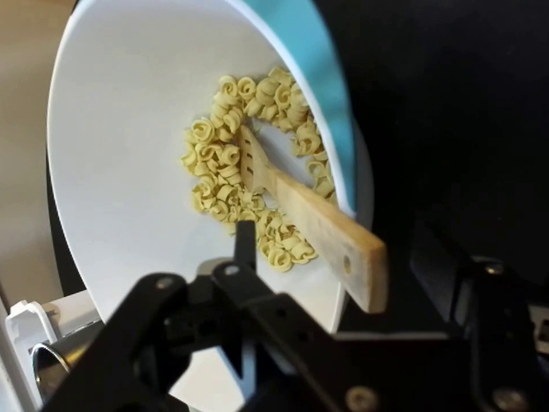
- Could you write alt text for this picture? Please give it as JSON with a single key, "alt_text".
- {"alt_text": "Curled pasta and a slotted wooden utensil in a white bowl with a blue outside, seen past a black robot gripper."}
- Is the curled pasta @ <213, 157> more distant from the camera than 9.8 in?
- Yes
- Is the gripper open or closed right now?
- The gripper is open.
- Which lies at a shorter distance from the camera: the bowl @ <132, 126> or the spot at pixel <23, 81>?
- The bowl @ <132, 126>
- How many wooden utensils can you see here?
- Just one
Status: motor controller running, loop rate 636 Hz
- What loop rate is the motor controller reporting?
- 636 Hz
